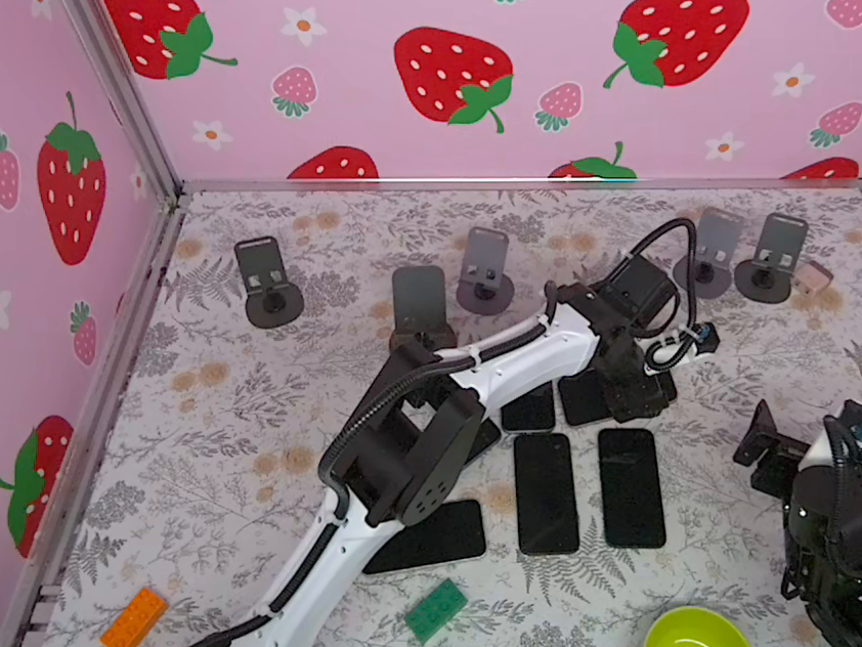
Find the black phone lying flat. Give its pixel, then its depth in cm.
(542, 462), 92.7 cm
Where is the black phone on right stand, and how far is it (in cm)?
(633, 510), 87.6 cm
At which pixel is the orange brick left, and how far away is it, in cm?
(135, 621), 80.0 cm
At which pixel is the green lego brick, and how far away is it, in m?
(447, 601), 0.818 m
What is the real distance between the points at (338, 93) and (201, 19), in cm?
21.3
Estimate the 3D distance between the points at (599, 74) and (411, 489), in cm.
73.0
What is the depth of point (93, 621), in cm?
81.5
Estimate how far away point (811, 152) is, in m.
1.231
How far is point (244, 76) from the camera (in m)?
1.115
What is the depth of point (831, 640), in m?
0.655
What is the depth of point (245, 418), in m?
0.972
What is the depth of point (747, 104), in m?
1.159
